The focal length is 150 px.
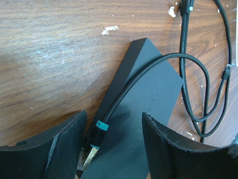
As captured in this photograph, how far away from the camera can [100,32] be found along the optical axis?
154 millimetres

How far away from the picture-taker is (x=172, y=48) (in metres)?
0.235

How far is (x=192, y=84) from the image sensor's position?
0.289m

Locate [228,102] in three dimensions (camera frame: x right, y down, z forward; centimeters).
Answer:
(32.7, 3.7, 43.9)

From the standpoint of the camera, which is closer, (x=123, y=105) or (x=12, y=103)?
(x=12, y=103)

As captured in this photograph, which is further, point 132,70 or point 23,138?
point 132,70

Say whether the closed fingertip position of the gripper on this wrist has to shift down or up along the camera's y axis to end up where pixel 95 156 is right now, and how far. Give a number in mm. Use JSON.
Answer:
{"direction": "down", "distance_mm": 41}

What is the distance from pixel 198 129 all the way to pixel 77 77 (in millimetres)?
281

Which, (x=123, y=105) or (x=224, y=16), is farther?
(x=224, y=16)

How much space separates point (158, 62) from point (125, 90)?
57 mm

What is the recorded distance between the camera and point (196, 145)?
0.067 metres

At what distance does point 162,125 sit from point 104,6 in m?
0.134

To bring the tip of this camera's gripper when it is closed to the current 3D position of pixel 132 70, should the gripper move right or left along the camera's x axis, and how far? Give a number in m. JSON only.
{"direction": "right", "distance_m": 0.021}

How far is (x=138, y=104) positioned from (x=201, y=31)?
0.757ft

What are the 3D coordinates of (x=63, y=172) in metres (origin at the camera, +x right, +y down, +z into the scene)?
(-0.036, 0.051, 0.090)

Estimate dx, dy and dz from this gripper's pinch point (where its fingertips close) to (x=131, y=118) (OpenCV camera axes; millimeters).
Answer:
(19, 6, 14)

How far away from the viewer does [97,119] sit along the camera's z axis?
156mm

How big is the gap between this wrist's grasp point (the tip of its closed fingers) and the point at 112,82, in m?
0.039

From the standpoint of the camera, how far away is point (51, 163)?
0.241 ft

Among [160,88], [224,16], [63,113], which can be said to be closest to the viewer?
[63,113]

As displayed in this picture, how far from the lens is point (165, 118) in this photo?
0.650 ft

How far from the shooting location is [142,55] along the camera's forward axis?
0.528 feet

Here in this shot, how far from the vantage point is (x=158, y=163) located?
0.086 metres

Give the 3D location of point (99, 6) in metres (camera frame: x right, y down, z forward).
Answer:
(-0.023, -0.088, 0.150)

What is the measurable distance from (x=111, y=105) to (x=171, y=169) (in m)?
0.089

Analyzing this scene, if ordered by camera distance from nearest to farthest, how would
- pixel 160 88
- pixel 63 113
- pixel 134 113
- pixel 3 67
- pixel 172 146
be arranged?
pixel 172 146
pixel 3 67
pixel 63 113
pixel 134 113
pixel 160 88

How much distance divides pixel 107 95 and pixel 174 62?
0.463 ft
